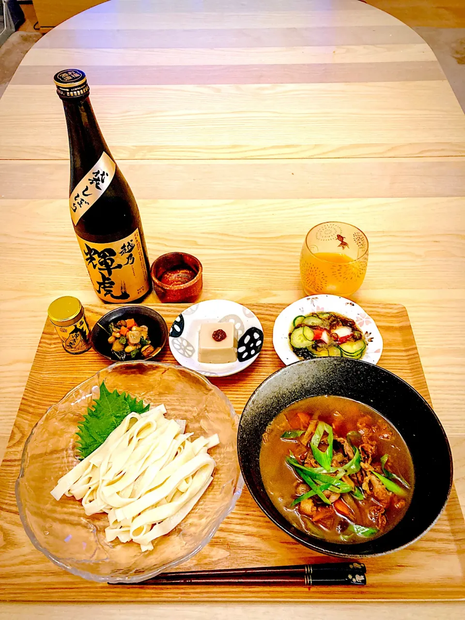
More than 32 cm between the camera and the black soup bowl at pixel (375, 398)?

yes

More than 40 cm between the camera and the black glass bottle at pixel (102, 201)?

yes

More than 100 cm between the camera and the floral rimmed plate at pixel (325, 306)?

no

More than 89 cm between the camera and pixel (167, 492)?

no

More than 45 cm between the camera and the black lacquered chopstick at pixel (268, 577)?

yes

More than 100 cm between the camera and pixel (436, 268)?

no

